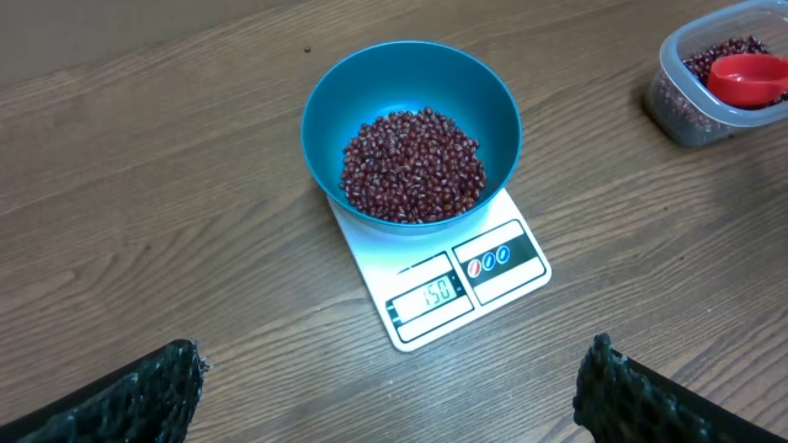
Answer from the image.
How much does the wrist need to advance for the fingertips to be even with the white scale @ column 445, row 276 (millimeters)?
218 mm
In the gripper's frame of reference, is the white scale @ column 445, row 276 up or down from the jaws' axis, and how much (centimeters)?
Down: 12.0 cm
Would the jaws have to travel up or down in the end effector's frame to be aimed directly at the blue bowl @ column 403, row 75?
Up
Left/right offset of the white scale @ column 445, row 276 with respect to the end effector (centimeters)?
Right: 4.2 cm
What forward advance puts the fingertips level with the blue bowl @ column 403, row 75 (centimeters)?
30.8 cm
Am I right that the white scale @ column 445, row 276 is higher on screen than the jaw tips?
Yes
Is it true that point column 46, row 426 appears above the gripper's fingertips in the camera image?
No
